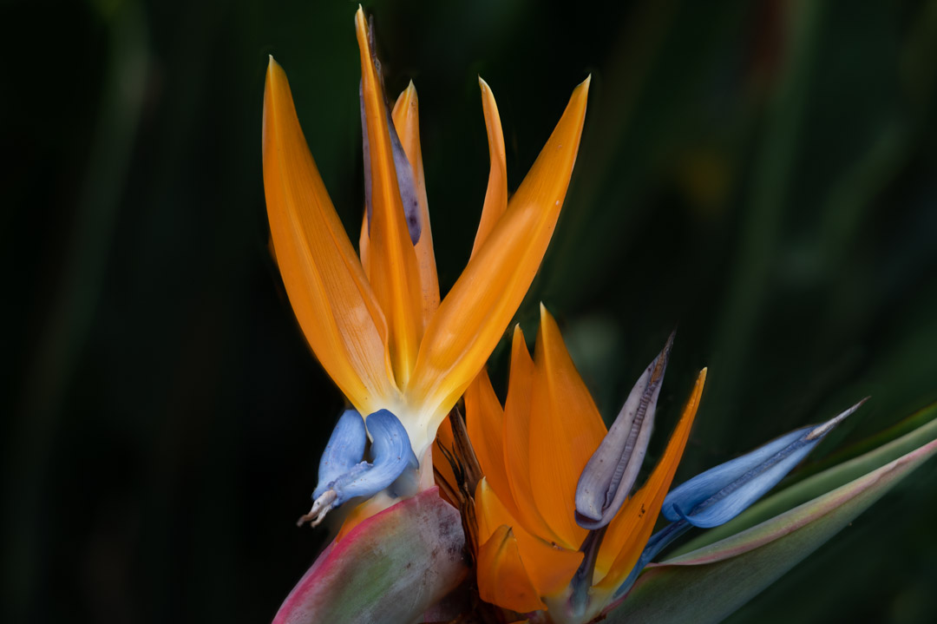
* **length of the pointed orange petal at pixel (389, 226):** 9.0 centimeters
